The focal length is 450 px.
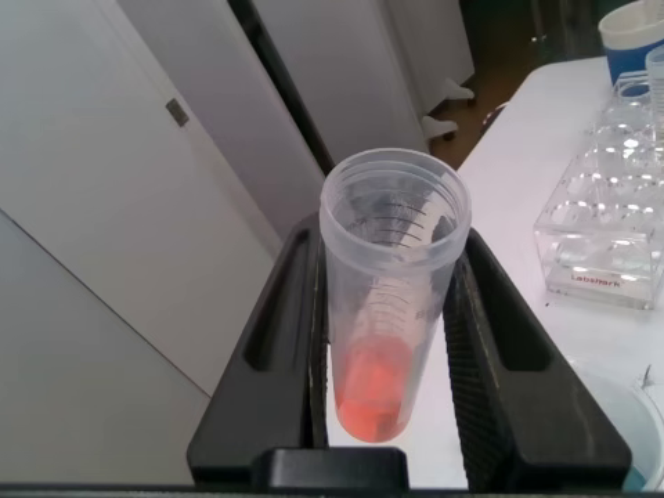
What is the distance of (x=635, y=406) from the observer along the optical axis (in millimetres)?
279

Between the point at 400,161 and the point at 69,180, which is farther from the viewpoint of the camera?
the point at 69,180

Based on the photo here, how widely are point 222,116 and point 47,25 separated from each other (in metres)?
0.402

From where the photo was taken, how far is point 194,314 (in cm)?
102.3

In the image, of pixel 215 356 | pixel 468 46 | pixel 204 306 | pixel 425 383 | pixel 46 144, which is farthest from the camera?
pixel 468 46

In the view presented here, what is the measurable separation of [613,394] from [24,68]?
865 mm

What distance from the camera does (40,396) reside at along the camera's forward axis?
3.047 ft

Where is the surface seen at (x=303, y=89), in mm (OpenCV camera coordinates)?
(-93, -528, 1474)

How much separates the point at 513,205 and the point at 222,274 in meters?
0.647

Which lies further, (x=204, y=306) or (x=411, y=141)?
(x=411, y=141)

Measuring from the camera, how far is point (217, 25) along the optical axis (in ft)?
3.004

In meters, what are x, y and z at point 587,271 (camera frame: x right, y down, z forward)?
(0.201, 0.018, 0.348)

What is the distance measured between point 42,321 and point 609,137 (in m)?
1.016

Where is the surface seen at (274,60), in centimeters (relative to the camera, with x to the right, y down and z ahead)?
(-18.3, -60.4, 142.6)

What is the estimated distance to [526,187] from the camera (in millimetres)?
497

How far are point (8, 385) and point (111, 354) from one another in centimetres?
19.4

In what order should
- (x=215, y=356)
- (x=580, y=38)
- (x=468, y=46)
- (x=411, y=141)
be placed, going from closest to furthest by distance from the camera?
(x=215, y=356)
(x=580, y=38)
(x=411, y=141)
(x=468, y=46)

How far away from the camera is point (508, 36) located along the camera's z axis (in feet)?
7.698

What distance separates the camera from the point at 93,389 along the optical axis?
100.1cm

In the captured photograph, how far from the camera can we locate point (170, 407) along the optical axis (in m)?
1.135

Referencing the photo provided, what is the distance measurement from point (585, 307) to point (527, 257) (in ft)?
0.252

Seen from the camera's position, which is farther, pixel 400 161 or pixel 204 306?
pixel 204 306

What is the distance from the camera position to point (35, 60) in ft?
2.254
